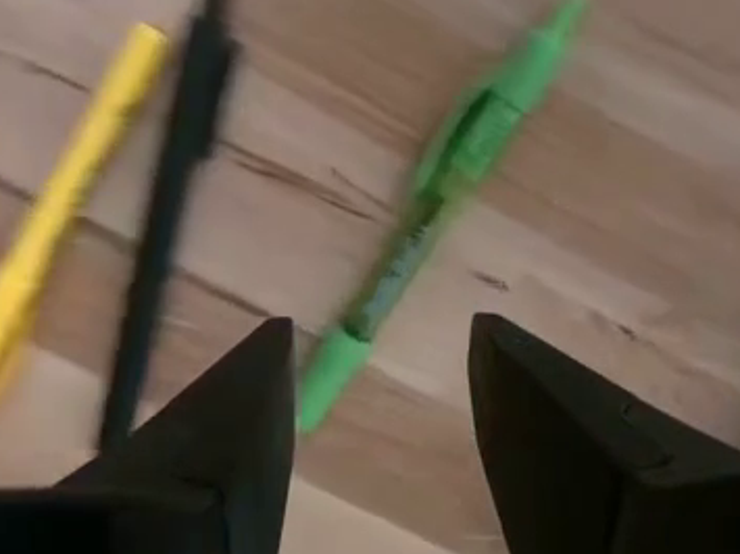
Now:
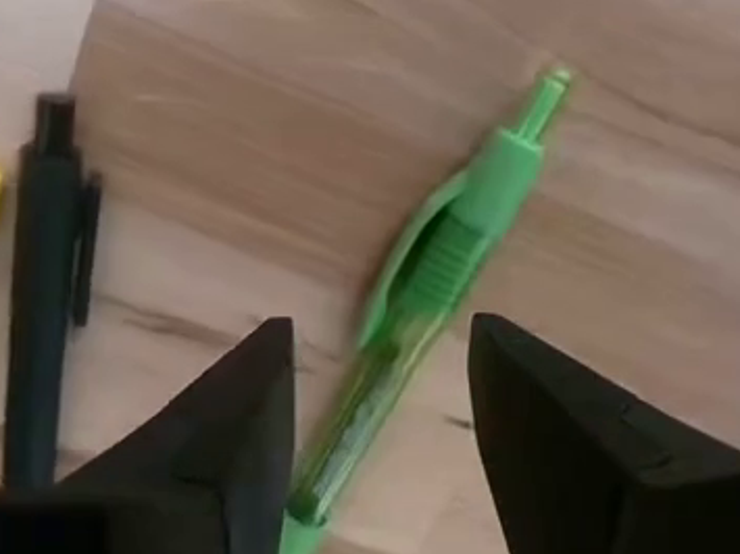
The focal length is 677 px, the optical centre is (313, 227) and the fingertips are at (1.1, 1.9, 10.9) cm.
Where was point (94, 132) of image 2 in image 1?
[236, 12]
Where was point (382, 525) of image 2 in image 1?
[411, 364]
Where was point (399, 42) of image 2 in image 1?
out of view
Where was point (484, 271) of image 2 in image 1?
[508, 147]
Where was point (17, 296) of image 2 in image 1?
[162, 141]
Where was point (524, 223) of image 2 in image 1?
[542, 112]
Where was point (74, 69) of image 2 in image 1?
out of view
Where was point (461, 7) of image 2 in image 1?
out of view
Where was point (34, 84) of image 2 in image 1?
out of view
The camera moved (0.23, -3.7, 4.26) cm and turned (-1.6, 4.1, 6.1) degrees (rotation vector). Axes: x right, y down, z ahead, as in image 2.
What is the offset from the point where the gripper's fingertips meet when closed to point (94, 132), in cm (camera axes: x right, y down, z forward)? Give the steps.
Match in image 1: (236, 12)
Lens distortion: small
Corrected for the turn = (236, 12) rotated by (1.6, -4.1, -6.1) degrees = (162, 1)
Shift in y = 1 − 132 = -131 px
Pixels from centre = 1 − 227 = -226 px
Depth = (focal length × move down − pixels from centre × move ahead) ÷ shift = (677 × (-3.7) − (-226) × 4.26) ÷ (-131) = (-2504.9 − (-962.76)) ÷ (-131) = -1542.14 ÷ (-131) = 11.8 cm
Right of the camera = (x − centre x) × depth ÷ focal length = (94 − 313) × 11.8 ÷ 677 = -3.8 cm
Down from the camera = (y − centre y) × depth ÷ focal length = (132 − 227) × 11.8 ÷ 677 = -1.7 cm
Offset = (right, down, depth) − fingertips = (-3.8, -1.7, 11.8) − (1.1, 1.9, 10.9) = (-4.9, -3.6, 0.9) cm
Between the fingers? no
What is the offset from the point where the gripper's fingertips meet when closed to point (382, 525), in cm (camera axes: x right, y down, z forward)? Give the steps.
Match in image 1: (411, 364)
Lens distortion: small
Corrected for the turn = (411, 364) rotated by (1.6, -4.1, -6.1) degrees = (374, 335)
Shift in y = 335 − 525 = -190 px
Pixels from centre = 335 − 227 = 108 px
Depth = (focal length × move down − pixels from centre × move ahead) ÷ shift = (677 × (-3.7) − 108 × 4.26) ÷ (-190) = (-2504.9 − 460.08) ÷ (-190) = -2964.98 ÷ (-190) = 15.6 cm
Right of the camera = (x − centre x) × depth ÷ focal length = (382 − 313) × 15.6 ÷ 677 = 1.6 cm
Down from the camera = (y − centre y) × depth ÷ focal length = (525 − 227) × 15.6 ÷ 677 = 6.9 cm
Offset = (right, down, depth) − fingertips = (1.6, 6.9, 15.6) − (1.1, 1.9, 10.9) = (0.5, 5.0, 4.7) cm
Between the fingers? no
